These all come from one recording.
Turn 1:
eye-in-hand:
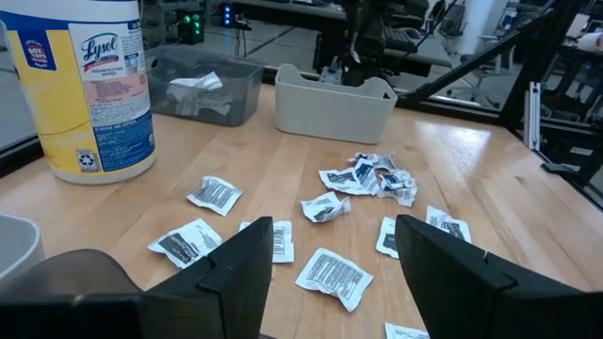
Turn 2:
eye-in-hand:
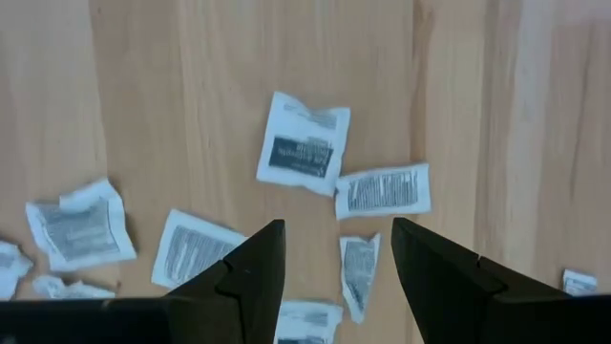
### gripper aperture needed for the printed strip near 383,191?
31 millimeters

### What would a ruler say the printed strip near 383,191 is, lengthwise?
63 millimeters

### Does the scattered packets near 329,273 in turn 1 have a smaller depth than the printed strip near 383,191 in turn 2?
no

